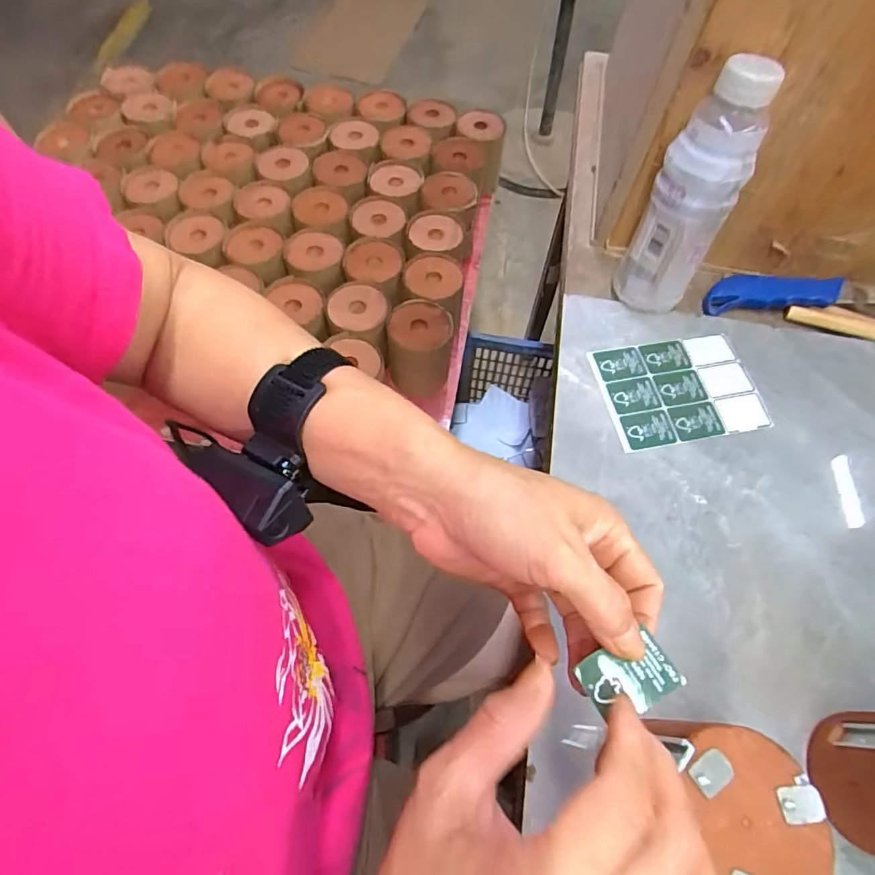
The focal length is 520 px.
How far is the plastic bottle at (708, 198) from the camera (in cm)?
43.5
